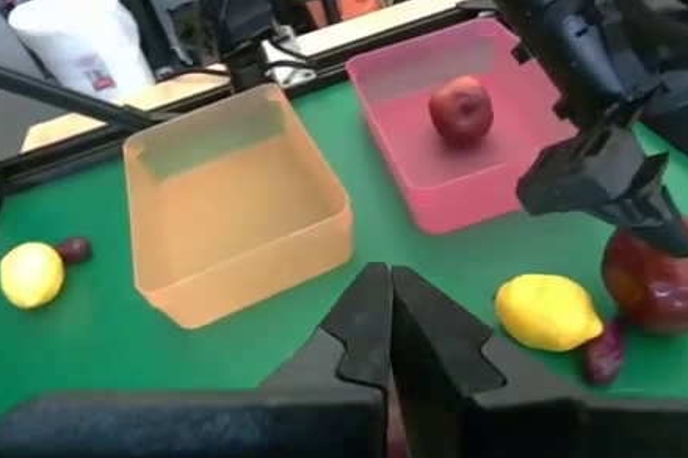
### In a mirror-image copy of the picture, is the lemon at pixel (x=547, y=312) farther right than the red apple at pixel (x=668, y=289)?
Yes

### Would packing the red apple at pixel (x=668, y=289) away shrink the tally of items left of the gripper in the camera's view?
No

### To set a cup down as far from the lemon at pixel (x=547, y=312) as possible, which side of the image should it go on, left or right?
Left

